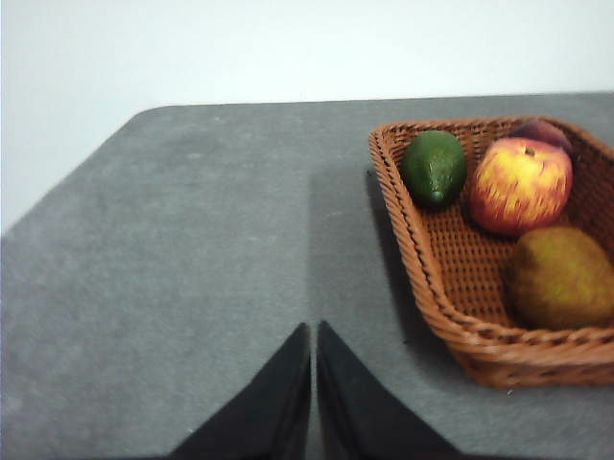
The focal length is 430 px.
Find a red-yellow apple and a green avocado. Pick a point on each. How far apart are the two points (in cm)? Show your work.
Red-yellow apple: pixel (520, 185), depth ≈ 30.7 cm
Green avocado: pixel (434, 168), depth ≈ 35.7 cm
Offset in the image plane ≈ 5.0 cm
Depth offset = 35.7 - 30.7 = 5.0 cm
Distance = sqrt(offset in the image plane^2 + depth offset^2) = sqrt(5.0^2 + 5.0^2) = 7.1 cm
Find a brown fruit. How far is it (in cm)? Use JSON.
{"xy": [561, 278], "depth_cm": 24.0}
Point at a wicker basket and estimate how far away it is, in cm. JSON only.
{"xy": [436, 288], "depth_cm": 22.4}
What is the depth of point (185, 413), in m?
0.23
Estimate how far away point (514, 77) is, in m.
0.69
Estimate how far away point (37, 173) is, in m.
0.75
